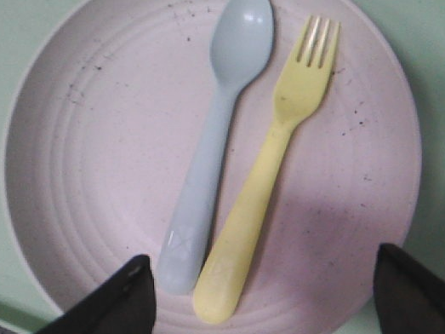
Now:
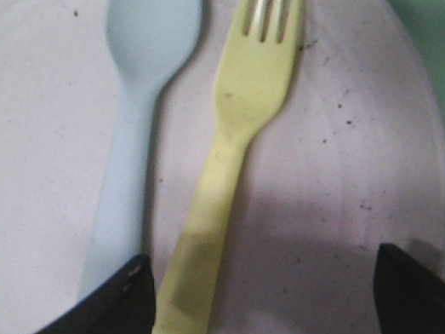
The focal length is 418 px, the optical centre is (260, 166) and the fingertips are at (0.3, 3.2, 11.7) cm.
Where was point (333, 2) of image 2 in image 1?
[357, 45]
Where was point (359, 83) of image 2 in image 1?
[369, 97]
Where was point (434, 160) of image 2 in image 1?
[412, 149]
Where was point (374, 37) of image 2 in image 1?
[381, 69]
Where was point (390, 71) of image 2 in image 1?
[389, 90]
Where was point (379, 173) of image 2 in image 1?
[378, 156]
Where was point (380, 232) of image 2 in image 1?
[376, 195]
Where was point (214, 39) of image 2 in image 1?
[277, 63]
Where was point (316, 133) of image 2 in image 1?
[339, 128]
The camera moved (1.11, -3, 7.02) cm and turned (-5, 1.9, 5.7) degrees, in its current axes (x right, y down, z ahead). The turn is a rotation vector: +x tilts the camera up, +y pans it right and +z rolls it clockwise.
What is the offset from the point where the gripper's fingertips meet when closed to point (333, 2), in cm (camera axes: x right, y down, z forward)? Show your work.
Same point in image 1: (357, 45)
Lens distortion: small
Without the rotation = (357, 45) rotated by (5, -1.9, -5.7) degrees = (331, -3)
Parallax in y = -3 - 2 = -5 px, too small to triangulate
Depth ≈ 13.2 cm
Right of the camera = (x - centre x) × depth / focal length = (333 - 260) × 13.2 / 418 = 2.3 cm
Down from the camera = (y - centre y) × depth / focal length = (2 - 166) × 13.2 / 418 = -5.2 cm
From the fingertips = (right, down, depth) - fingertips = (2.3, -5.2, 13.2) - (0.3, 3.2, 11.7) = (2.0, -8.4, 1.5) cm
Between the fingers? no
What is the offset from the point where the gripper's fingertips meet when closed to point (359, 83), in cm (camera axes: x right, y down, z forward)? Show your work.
Same point in image 1: (369, 97)
Lens distortion: small
Without the rotation = (369, 97) rotated by (5, -1.9, -5.7) degrees = (347, 50)
Parallax in y = 50 - 83 = -33 px
Pixels from centre = 50 - 166 = -116 px
Depth = (focal length × move down - pixels from centre × move ahead) / parallax = (418 × (-3) - (-116) × 7.02) / (-33) = (-1254 - (-814.32)) / (-33) = -439.68 / (-33) = 13.3 cm
Right of the camera = (x - centre x) × depth / focal length = (359 - 260) × 13.3 / 418 = 3.1 cm
Down from the camera = (y - centre y) × depth / focal length = (83 - 166) × 13.3 / 418 = -2.6 cm
From the fingertips = (right, down, depth) - fingertips = (3.1, -2.6, 13.3) - (0.3, 3.2, 11.7) = (2.8, -5.8, 1.6) cm
Between the fingers? no
